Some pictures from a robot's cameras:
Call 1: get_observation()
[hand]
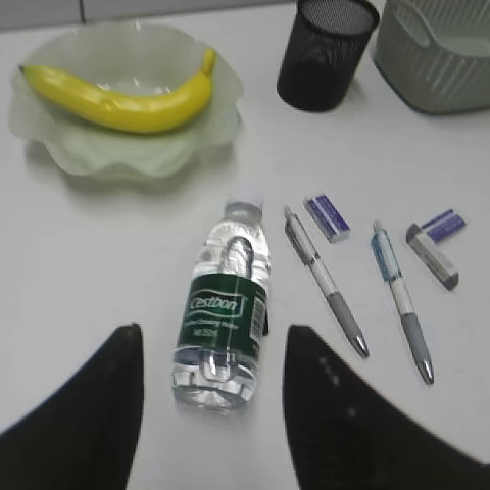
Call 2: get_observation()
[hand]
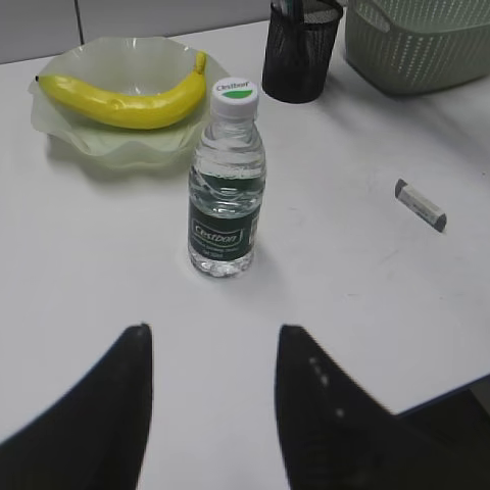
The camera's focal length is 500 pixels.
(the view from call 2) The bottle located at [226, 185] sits 14.0 inches from the camera.
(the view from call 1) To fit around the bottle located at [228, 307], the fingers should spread 2.3 inches.
